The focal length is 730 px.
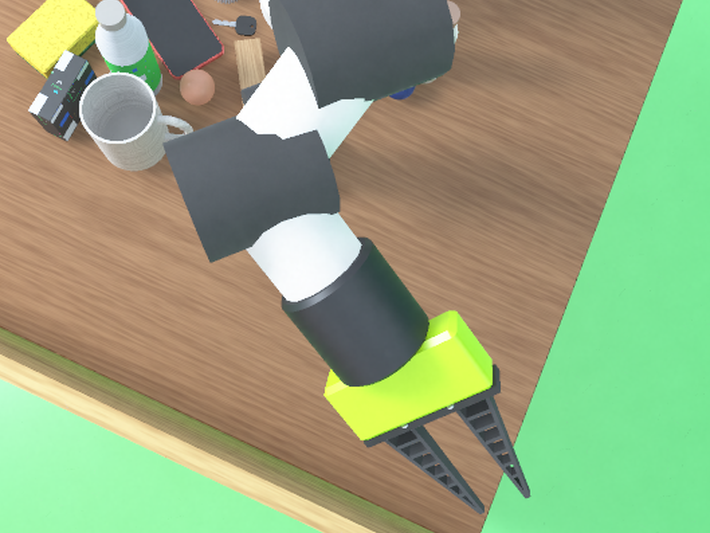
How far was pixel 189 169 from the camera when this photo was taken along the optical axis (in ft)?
1.23

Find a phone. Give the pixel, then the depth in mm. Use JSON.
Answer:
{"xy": [169, 18], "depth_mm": 893}

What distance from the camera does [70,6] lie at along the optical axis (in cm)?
85.6

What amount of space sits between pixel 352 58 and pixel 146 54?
49.9 cm

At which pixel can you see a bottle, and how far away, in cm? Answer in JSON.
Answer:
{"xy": [125, 44], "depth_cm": 75.1}

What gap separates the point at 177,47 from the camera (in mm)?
888

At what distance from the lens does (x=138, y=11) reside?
35.06 inches

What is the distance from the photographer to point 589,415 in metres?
1.74

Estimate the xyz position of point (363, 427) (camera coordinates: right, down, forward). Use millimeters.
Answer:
(5, 104, 477)

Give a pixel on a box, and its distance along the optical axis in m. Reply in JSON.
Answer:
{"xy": [63, 95], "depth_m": 0.799}

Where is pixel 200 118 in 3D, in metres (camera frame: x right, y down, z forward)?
(-0.192, -0.183, 0.884)

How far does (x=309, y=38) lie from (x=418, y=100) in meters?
0.57

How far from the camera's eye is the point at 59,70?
2.637ft

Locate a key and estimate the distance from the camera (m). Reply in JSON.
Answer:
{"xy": [240, 24], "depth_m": 0.906}

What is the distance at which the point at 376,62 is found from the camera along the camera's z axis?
0.38m

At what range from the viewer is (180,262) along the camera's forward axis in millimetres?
851
